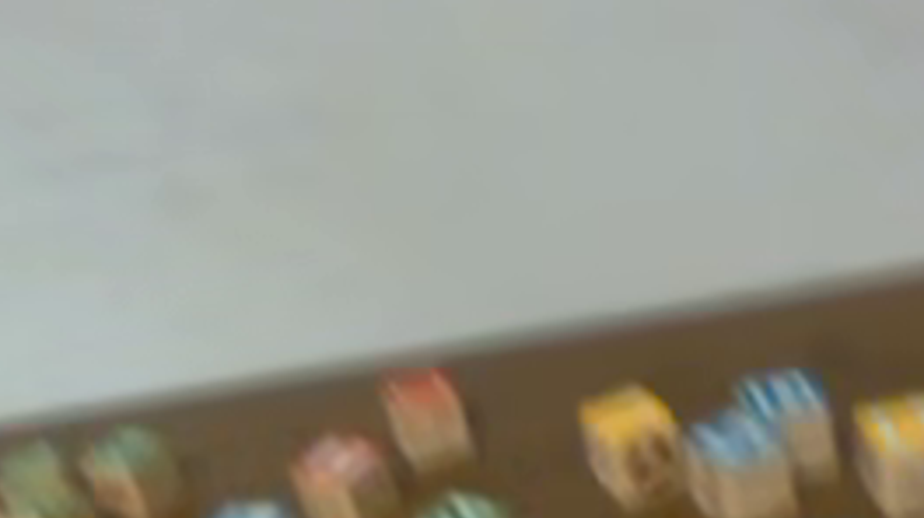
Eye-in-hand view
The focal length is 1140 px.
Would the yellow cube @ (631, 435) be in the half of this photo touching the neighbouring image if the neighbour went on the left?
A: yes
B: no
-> B
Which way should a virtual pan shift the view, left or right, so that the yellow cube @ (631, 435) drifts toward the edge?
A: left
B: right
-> A
